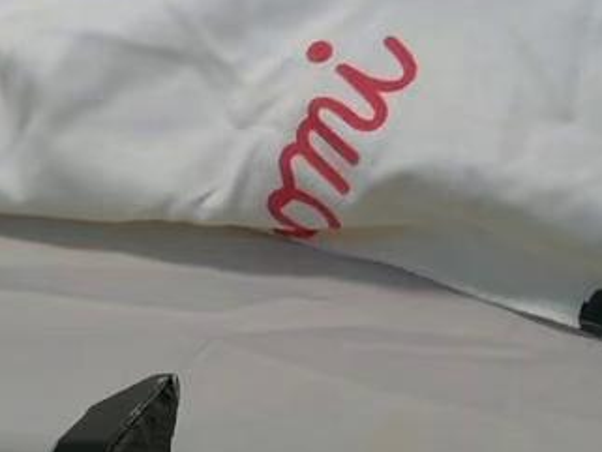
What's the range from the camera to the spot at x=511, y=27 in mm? Approximately 221 millimeters.
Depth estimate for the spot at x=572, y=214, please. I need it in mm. About 213 millimeters.
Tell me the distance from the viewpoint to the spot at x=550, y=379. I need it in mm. It's roughly 233 millimeters from the lens.
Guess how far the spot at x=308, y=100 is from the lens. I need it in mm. 231 millimeters from the camera.
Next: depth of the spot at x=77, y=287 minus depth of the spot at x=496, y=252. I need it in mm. By about 58 millimeters.
